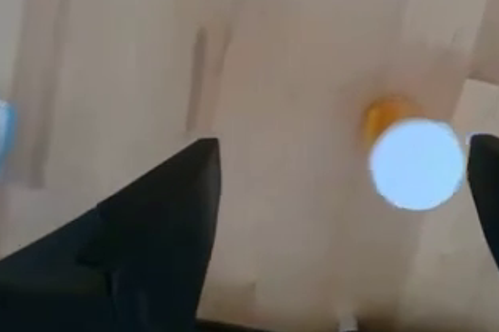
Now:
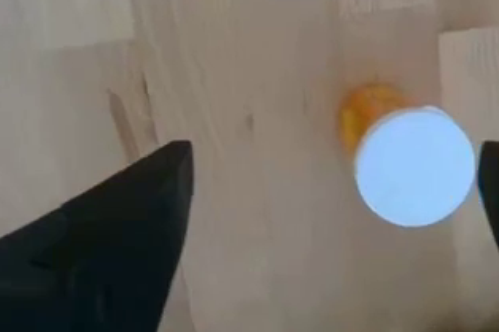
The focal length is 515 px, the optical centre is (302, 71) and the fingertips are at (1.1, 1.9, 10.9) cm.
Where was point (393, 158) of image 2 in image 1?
[406, 149]
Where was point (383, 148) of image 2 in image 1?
[398, 143]
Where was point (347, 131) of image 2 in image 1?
[370, 123]
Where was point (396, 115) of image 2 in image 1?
[416, 121]
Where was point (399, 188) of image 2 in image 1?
[403, 173]
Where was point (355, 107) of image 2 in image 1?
[382, 107]
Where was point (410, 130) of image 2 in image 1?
[423, 135]
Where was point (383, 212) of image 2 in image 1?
[386, 186]
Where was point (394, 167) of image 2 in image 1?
[405, 157]
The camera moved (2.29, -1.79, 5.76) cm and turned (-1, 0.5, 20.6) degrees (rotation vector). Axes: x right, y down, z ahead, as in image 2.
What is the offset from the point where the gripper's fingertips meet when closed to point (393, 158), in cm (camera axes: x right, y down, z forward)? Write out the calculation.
In image 1: (406, 149)
Lens distortion: small
Corrected for the turn = (406, 149) rotated by (1, -0.5, -20.6) degrees = (420, 99)
Disparity in y = 99 - 158 = -59 px
Pixels from centre = 99 - 71 = 28 px
Depth = (focal length · move down - pixels from centre · move ahead) / disparity = (515 · (-1.79) - 28 · 5.76) / (-59) = (-921.85 - 161.28) / (-59) = -1083.13 / (-59) = 18.4 cm
Right of the camera = (x - centre x) · depth / focal length = (393 - 302) · 18.4 / 515 = 3.3 cm
Down from the camera = (y - centre y) · depth / focal length = (158 - 71) · 18.4 / 515 = 3.1 cm
Offset = (right, down, depth) - fingertips = (3.3, 3.1, 18.4) - (1.1, 1.9, 10.9) = (2.2, 1.2, 7.5) cm
If I closed now, would that point be between the fingertips? no
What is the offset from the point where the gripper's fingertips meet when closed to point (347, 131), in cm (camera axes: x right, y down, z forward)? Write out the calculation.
In image 1: (370, 123)
Lens distortion: small
Corrected for the turn = (370, 123) rotated by (1, -0.5, -20.6) degrees = (378, 88)
Disparity in y = 88 - 131 = -43 px
Pixels from centre = 88 - 71 = 17 px
Depth = (focal length · move down - pixels from centre · move ahead) / disparity = (515 · (-1.79) - 17 · 5.76) / (-43) = (-921.85 - 97.92) / (-43) = -1019.77 / (-43) = 23.7 cm
Right of the camera = (x - centre x) · depth / focal length = (347 - 302) · 23.7 / 515 = 2.1 cm
Down from the camera = (y - centre y) · depth / focal length = (131 - 71) · 23.7 / 515 = 2.8 cm
Offset = (right, down, depth) - fingertips = (2.1, 2.8, 23.7) - (1.1, 1.9, 10.9) = (1.0, 0.9, 12.8) cm
If I closed now, would that point be between the fingertips? no
